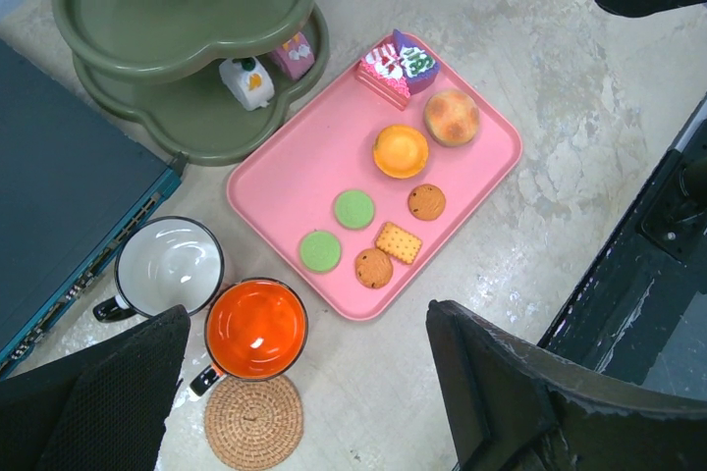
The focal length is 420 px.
Prompt: Splitting the picture with one vertical line so the square cracker and the white mug land on different sides, which side gets the white mug: right or left?
Response: left

Prompt: From which side of the photo should a sideways-moving cover start so that the white mug stays visible longer than the square cracker, left or right?
Response: right

